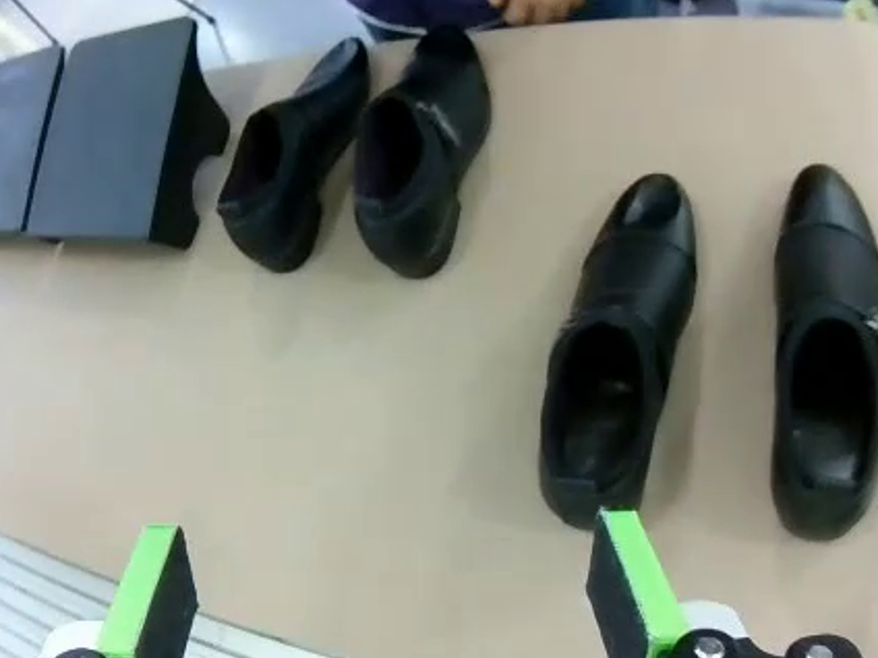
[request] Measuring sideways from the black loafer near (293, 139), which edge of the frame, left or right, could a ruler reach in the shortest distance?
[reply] left
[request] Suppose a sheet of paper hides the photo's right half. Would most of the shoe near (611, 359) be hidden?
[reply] yes
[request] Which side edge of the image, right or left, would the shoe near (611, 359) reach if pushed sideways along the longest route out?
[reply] left
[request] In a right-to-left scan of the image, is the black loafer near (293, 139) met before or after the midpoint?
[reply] after
